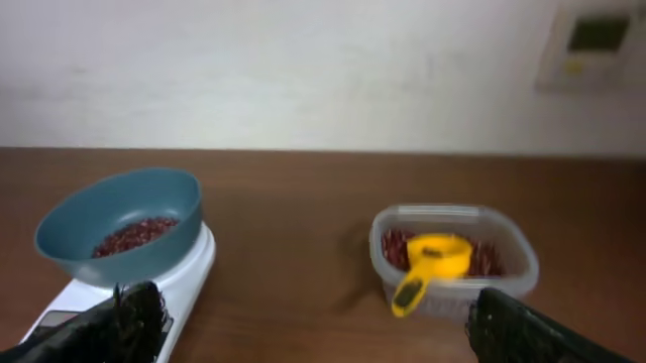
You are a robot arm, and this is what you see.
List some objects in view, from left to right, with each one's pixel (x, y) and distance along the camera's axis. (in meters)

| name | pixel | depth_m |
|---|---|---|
| blue bowl | [68, 235] | 0.372 |
| red bean | [137, 234] | 0.411 |
| white kitchen scale | [180, 286] | 0.367 |
| yellow measuring scoop | [431, 256] | 0.343 |
| clear plastic container | [452, 299] | 0.320 |
| red bean | [486, 261] | 0.366 |
| white wall thermostat | [590, 42] | 0.525 |

